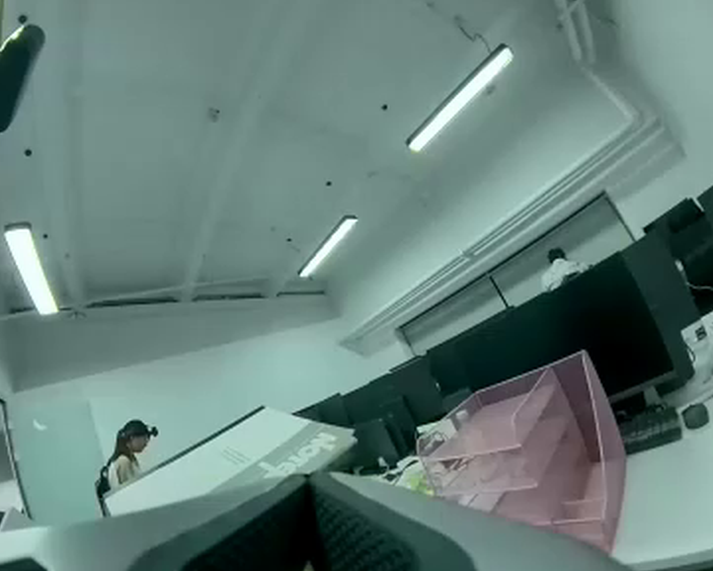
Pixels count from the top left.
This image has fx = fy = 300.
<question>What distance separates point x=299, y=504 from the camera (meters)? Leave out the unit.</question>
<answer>0.09</answer>
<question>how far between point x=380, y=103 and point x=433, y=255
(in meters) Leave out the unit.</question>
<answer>1.91</answer>
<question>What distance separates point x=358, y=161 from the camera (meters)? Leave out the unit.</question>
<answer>3.19</answer>
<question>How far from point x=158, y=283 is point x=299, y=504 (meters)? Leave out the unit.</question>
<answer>4.06</answer>
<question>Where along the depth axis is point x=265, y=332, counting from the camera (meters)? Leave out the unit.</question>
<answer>3.99</answer>
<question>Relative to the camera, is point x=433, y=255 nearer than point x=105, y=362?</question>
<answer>No</answer>
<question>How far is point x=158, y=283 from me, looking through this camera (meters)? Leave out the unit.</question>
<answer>3.31</answer>
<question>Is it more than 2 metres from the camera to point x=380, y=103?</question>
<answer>Yes</answer>
